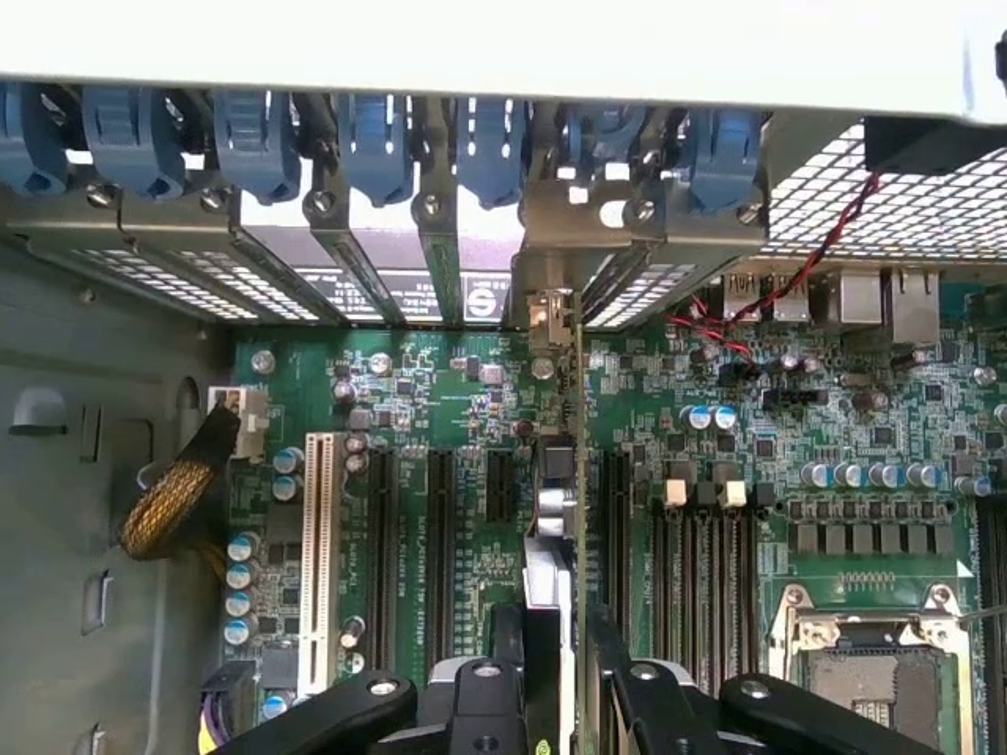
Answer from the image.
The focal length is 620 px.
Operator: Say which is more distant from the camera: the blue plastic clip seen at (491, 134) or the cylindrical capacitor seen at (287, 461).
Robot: the cylindrical capacitor
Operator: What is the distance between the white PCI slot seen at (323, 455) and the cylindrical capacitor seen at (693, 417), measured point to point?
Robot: about 5.1 inches
